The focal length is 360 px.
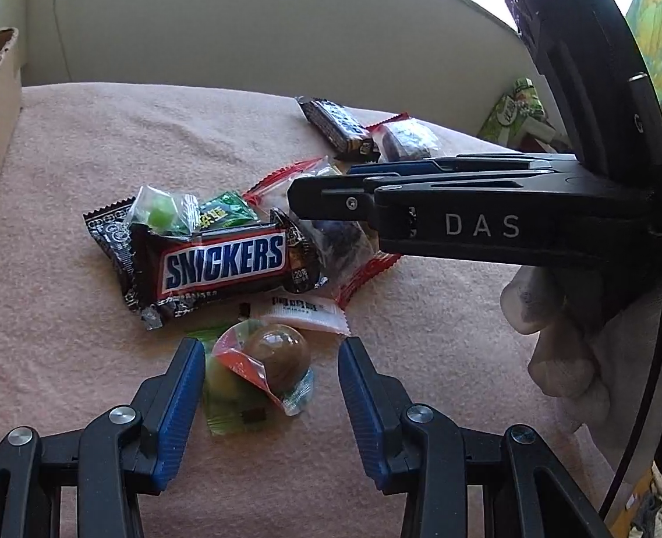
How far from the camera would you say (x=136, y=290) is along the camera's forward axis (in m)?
0.122

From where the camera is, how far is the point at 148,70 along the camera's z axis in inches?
21.42

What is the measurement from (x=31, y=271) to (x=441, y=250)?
160 mm

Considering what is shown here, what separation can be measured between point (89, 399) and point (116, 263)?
58 millimetres

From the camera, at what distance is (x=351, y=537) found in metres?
0.103

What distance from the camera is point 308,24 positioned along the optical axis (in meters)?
0.588

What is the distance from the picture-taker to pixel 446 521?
49 mm

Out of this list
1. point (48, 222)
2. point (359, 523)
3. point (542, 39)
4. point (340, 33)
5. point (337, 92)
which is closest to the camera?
point (542, 39)

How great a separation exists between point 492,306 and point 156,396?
0.200m

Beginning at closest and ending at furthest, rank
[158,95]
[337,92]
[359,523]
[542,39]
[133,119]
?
[542,39] → [359,523] → [133,119] → [158,95] → [337,92]

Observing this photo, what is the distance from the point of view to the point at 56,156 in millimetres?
156

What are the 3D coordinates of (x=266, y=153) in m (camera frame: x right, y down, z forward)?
(-0.041, -0.076, 0.225)

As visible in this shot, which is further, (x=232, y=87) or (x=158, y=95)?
(x=232, y=87)

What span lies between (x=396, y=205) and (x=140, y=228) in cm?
10.0

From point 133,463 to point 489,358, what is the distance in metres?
0.181

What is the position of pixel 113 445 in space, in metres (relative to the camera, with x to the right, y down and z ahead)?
(-0.044, 0.039, 0.059)

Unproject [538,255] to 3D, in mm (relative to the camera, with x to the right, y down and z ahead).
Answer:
(55, -3, 82)

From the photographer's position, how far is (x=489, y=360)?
18.4cm

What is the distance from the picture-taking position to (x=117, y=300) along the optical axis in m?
0.127

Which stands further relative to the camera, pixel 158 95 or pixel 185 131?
pixel 158 95

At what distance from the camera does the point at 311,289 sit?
16.4 cm

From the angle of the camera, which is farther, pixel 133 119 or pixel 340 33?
pixel 340 33

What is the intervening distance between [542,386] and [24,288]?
0.223 metres
